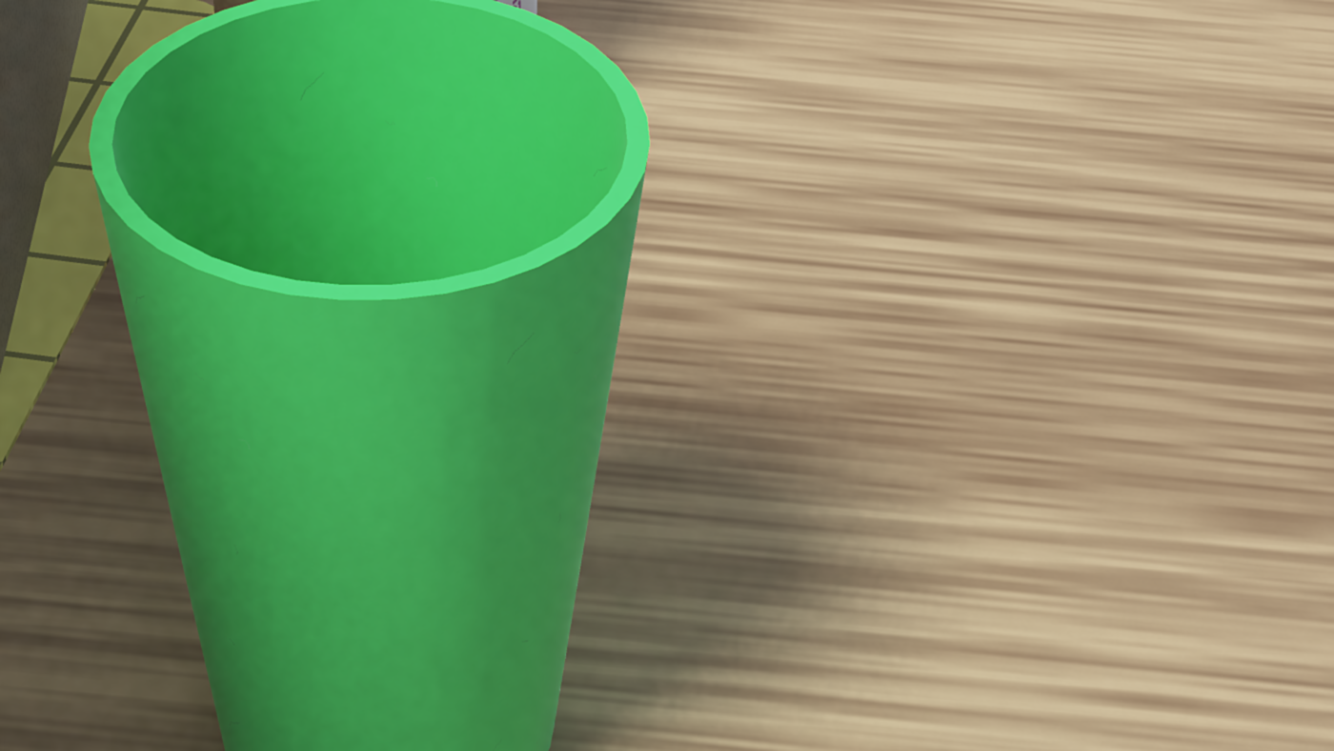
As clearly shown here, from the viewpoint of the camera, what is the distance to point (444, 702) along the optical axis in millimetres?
416

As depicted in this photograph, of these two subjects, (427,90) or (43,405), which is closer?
(427,90)

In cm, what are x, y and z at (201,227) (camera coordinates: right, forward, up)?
(-6.7, 41.7, 2.1)

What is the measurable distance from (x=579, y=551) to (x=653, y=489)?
0.259 ft

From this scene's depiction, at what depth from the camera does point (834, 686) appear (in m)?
0.47

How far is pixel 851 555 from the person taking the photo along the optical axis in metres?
0.49

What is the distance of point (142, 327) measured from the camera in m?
0.38

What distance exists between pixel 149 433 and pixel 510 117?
12.2cm

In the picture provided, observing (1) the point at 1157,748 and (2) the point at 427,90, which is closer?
(2) the point at 427,90

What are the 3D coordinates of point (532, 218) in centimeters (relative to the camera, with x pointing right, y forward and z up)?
(-2.0, 42.4, 2.3)

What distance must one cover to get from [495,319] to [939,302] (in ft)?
0.64

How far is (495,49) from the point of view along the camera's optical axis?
414 mm

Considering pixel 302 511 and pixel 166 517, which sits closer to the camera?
pixel 302 511

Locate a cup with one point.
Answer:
(375, 413)

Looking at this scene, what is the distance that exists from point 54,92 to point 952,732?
9.10 inches

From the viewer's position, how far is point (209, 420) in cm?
38.2

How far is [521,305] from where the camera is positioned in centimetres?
36.8

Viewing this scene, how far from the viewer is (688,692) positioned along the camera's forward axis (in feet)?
1.52
